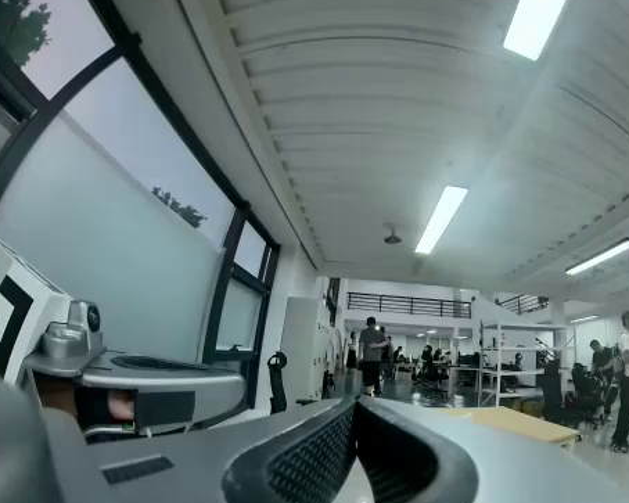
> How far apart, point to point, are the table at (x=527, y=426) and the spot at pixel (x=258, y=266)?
10.3 ft
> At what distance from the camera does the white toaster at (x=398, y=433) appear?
not visible
